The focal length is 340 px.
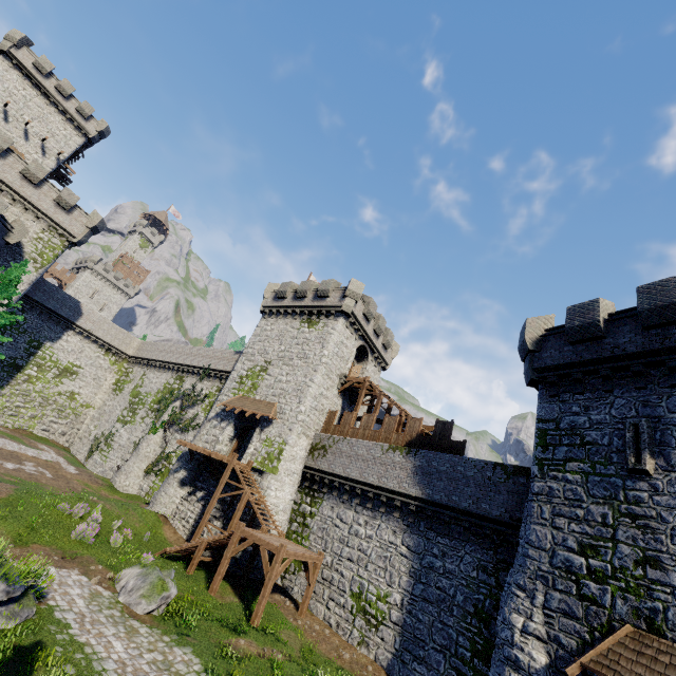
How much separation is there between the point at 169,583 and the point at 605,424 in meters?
18.3

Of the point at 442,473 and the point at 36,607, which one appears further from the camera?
the point at 442,473

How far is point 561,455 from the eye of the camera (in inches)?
520

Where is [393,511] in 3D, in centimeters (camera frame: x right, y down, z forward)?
(316, 990, 1925)

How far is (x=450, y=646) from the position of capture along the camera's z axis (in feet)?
46.8

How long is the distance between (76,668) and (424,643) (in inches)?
519

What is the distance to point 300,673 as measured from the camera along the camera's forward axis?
43.2ft

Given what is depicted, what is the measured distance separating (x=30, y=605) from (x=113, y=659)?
10.1ft

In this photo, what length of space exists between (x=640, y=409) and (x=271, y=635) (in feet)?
57.3

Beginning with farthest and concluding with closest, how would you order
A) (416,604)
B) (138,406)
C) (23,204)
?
(138,406)
(23,204)
(416,604)

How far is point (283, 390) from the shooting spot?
27328 millimetres

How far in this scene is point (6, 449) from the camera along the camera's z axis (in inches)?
1130

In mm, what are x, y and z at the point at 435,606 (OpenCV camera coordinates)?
(4453, 12253, 15406)

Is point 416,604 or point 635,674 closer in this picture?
point 635,674

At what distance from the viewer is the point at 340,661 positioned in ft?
50.2

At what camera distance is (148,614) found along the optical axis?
42.5 feet

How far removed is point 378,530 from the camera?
19.2 meters

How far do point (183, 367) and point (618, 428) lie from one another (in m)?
39.8

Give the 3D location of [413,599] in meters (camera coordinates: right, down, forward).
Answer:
(3.61, 12.48, 16.14)

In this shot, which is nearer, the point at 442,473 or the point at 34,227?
the point at 442,473

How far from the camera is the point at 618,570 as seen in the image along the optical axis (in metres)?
10.2

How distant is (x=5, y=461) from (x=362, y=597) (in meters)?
28.4

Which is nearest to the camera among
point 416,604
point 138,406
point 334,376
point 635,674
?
point 635,674
